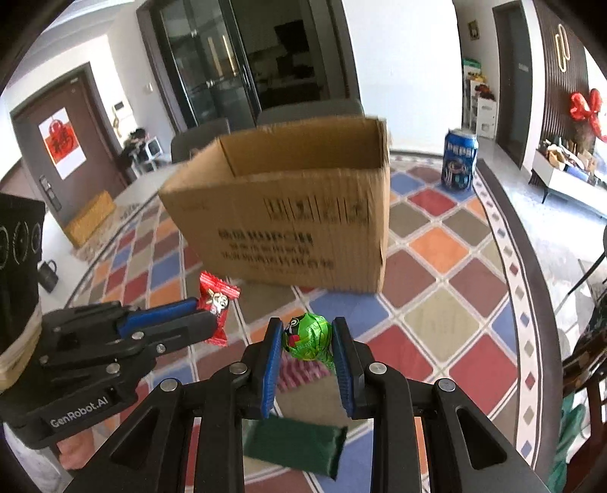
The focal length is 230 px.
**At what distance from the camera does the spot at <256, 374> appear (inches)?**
3.0 inches

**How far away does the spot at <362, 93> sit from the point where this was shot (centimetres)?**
103.9 centimetres

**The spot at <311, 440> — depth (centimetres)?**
15.2 centimetres

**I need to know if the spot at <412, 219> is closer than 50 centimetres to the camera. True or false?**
true

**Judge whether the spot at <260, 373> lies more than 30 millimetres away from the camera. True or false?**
true

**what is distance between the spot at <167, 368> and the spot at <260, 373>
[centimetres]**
23.6 centimetres

